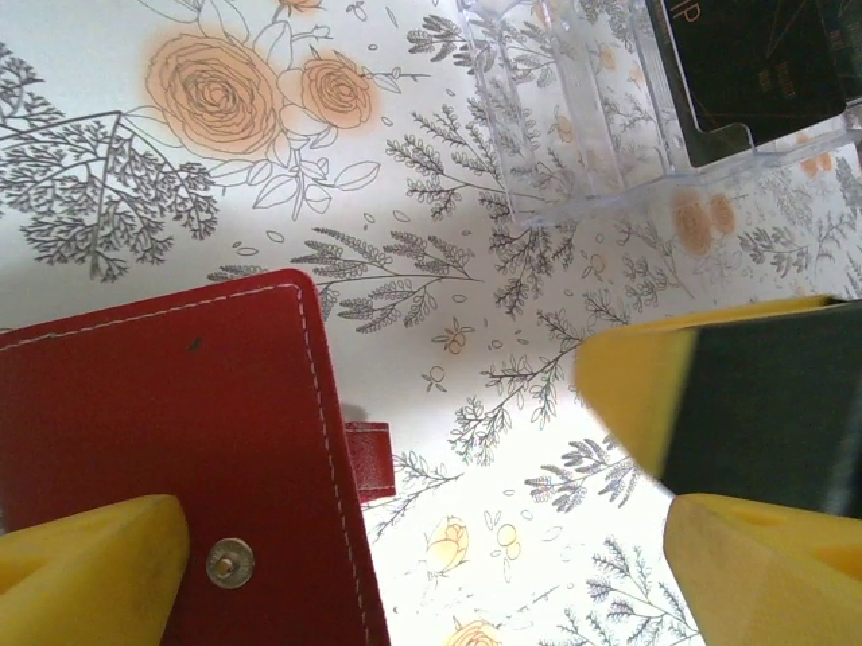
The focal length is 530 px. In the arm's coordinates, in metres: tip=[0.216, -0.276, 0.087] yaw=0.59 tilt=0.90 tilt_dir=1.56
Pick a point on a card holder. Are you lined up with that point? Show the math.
Card holder: pixel (175, 444)
Going straight down, the gripper lands at: (299, 496)
Offset right in the picture ≈ -0.041 m
Offset up in the picture ≈ 0.013 m
Picture right, in the arm's axes = (cos(yaw), sin(yaw)) = (cos(0.59), sin(0.59)) = (0.831, 0.556)
Picture up, in the arm's axes = (-sin(yaw), cos(yaw)) = (-0.556, 0.831)
Move = offset right * picture right + offset up * picture up = -0.041 * (0.831, 0.556) + 0.013 * (-0.556, 0.831) = (-0.041, -0.012) m
Goal = tip + move = (0.216, -0.276) + (-0.041, -0.012) = (0.175, -0.288) m
Length of the move = sqrt((-0.041)^2 + (-0.012)^2) = 0.043 m
Lined up (within 0.02 m)? 0.043 >= 0.02, so no
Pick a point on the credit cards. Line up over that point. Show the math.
Credit cards: pixel (754, 67)
Going straight down, the gripper lands at: (299, 496)
Offset right in the picture ≈ 0.150 m
Offset up in the picture ≈ 0.159 m
Picture right, in the arm's axes = (cos(yaw), sin(yaw)) = (cos(0.59), sin(0.59)) = (0.831, 0.556)
Picture up, in the arm's axes = (-sin(yaw), cos(yaw)) = (-0.556, 0.831)
Move = offset right * picture right + offset up * picture up = 0.150 * (0.831, 0.556) + 0.159 * (-0.556, 0.831) = (0.036, 0.216) m
Goal = tip + move = (0.216, -0.276) + (0.036, 0.216) = (0.252, -0.060) m
Length of the move = sqrt(0.036^2 + 0.216^2) = 0.219 m
Lined up already (within 0.02 m)? 0.219 >= 0.02, so no
